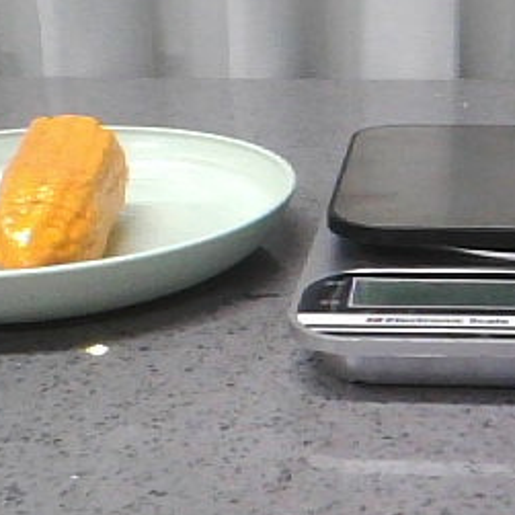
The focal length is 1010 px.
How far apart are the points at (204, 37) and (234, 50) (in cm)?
7.2
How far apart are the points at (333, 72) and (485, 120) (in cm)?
13.3
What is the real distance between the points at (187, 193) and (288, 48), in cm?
35.6
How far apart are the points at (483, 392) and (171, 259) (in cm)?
11.2
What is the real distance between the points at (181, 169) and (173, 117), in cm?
41.1
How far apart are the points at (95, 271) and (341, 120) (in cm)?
57.1
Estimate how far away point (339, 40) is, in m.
0.827
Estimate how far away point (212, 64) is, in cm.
82.0
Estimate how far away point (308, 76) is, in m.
0.820
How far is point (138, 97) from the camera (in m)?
0.797
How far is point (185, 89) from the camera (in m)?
0.842
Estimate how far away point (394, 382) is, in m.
0.293
